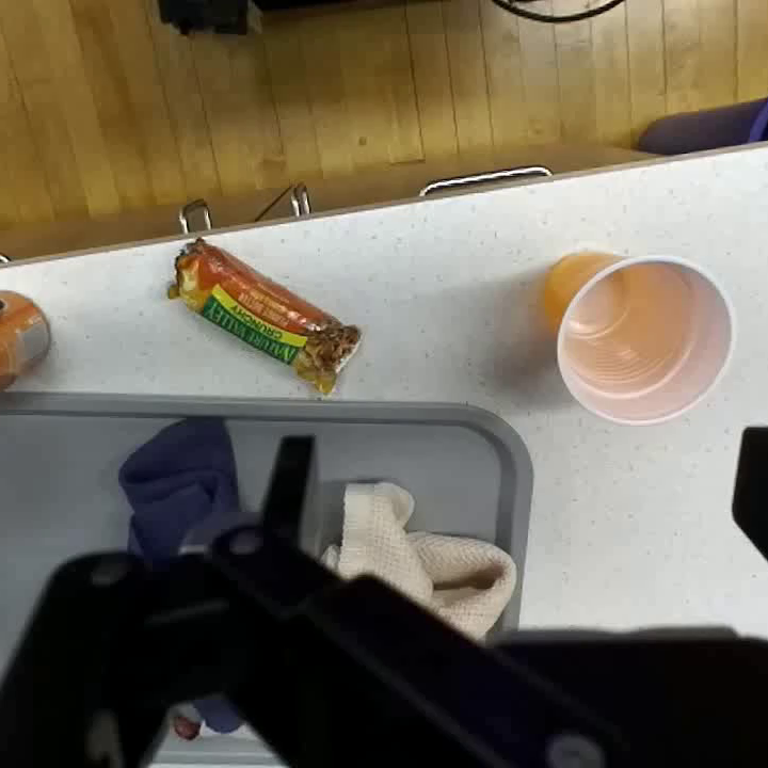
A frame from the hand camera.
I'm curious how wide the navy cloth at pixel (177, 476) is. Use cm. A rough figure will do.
7 centimetres
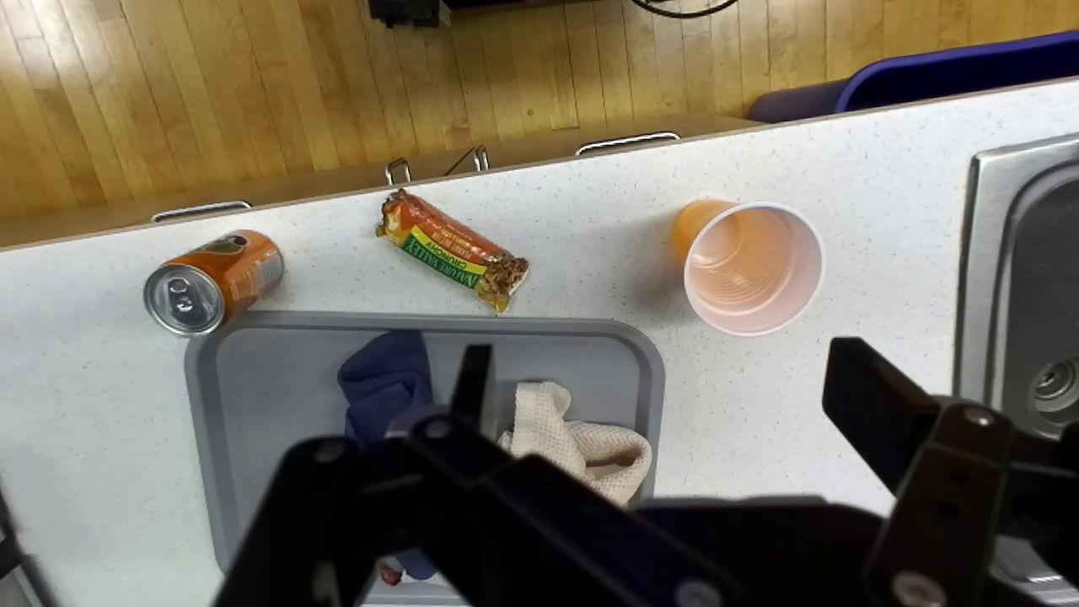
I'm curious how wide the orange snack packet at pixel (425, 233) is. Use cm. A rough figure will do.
4 centimetres
